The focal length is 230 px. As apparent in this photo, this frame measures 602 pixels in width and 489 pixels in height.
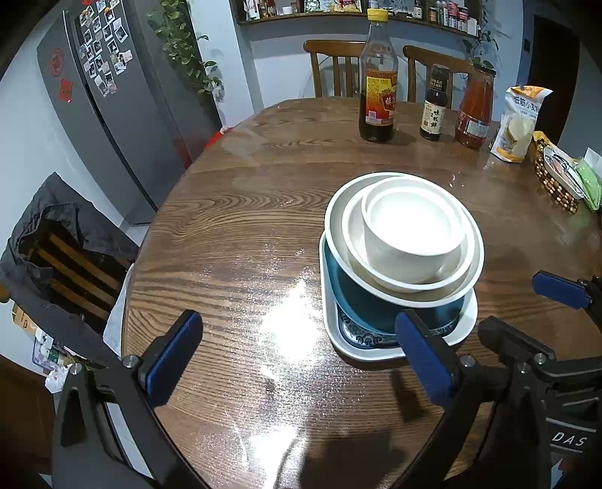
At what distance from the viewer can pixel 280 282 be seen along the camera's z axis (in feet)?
0.77

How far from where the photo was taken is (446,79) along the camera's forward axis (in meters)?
0.27

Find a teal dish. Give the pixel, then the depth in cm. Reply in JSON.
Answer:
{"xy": [358, 297], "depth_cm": 18.9}

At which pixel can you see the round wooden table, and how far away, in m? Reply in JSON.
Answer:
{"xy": [233, 233], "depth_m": 0.281}

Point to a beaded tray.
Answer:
(557, 181)

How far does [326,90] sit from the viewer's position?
1111 millimetres

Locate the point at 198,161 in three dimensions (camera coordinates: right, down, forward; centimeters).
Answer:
(-20.8, -17.0, 40.6)

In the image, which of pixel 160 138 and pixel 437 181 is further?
pixel 160 138

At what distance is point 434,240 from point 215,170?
14.15 inches

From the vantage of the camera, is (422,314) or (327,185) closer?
(422,314)

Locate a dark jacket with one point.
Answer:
(99, 227)

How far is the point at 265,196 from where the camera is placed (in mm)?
314

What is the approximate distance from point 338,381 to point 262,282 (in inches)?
4.92

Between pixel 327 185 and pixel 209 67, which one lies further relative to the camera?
pixel 209 67

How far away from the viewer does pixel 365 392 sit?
0.16m

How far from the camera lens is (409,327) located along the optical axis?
93mm

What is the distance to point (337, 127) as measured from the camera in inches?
16.41

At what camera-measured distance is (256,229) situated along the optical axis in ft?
0.92

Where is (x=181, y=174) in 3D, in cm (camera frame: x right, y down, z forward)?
(-64.3, -38.3, 106.8)

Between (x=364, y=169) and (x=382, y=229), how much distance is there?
7.76 inches

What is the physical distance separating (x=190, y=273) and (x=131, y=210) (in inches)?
61.34

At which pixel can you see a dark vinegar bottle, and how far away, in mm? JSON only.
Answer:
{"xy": [377, 79], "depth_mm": 271}

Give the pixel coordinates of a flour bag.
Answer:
[519,124]
